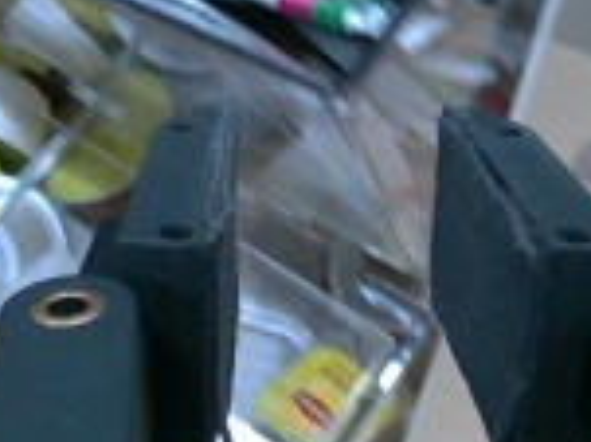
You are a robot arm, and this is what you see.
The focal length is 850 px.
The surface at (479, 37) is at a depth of 16.0 centimetres.
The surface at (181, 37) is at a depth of 14.6 centimetres.
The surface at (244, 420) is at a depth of 23.9 centimetres.
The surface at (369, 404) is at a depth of 20.6 centimetres.
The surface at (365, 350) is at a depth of 24.6 centimetres.
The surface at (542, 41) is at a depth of 16.9 centimetres.
